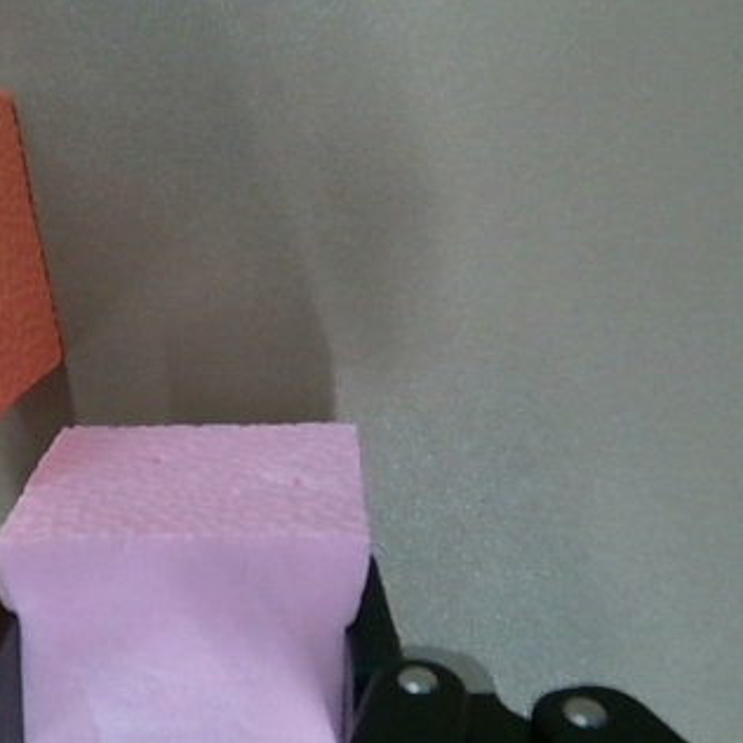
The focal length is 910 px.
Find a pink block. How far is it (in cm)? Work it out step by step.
Location: (179, 567)
Opposite edges: (21, 639), (341, 632)
Apparent size = sqrt((341 - 21)**2 + (639 - 632)**2) = 320 px
Physical size ~ 4.6 cm
Distance from the camera = focal length * physical size / apparent size = 910 * 4.6 / 320 = 13.1 cm
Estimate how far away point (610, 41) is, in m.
0.188
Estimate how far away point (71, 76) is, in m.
0.195
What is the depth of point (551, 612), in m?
0.207
